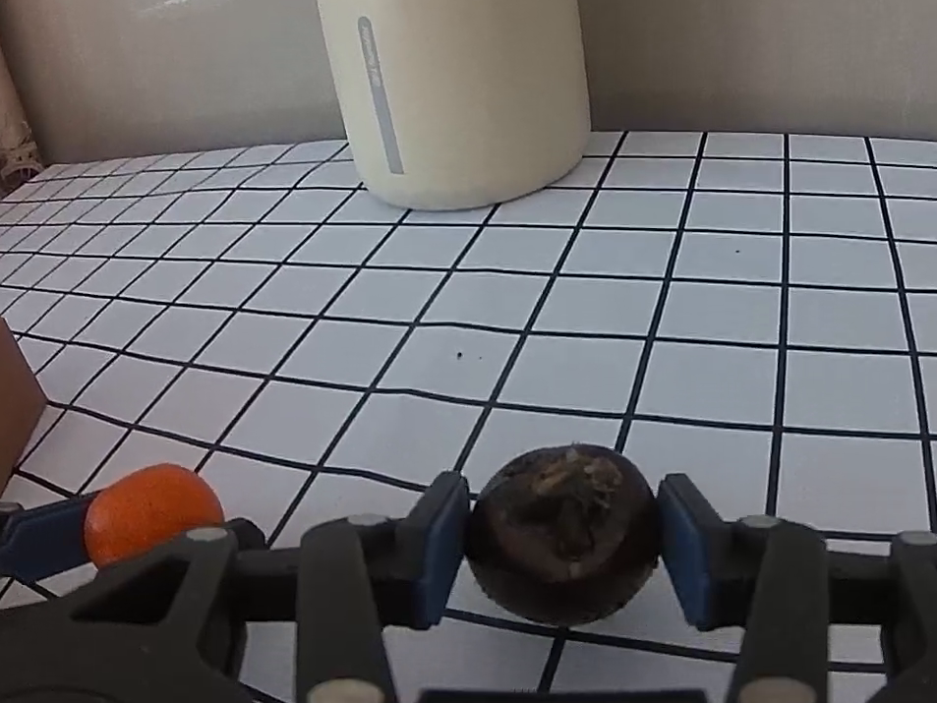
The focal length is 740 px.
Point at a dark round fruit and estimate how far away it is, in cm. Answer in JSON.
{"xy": [563, 547], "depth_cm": 12.3}
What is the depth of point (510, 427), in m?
0.237
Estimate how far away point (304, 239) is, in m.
0.371
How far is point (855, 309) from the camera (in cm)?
26.5
